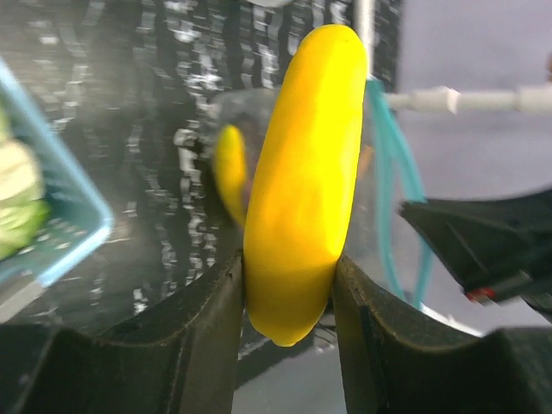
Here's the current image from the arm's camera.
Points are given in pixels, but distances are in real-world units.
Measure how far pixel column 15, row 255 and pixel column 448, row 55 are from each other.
0.805 meters.
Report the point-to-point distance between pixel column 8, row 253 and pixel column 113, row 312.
0.142 meters.
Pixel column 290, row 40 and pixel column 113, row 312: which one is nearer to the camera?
Pixel column 113, row 312.
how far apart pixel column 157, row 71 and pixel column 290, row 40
0.219 meters.
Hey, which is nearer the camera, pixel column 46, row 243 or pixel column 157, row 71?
Pixel column 46, row 243.
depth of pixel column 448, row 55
0.754 meters.
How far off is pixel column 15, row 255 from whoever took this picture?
0.280 meters.
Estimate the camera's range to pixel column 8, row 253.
0.270 meters.
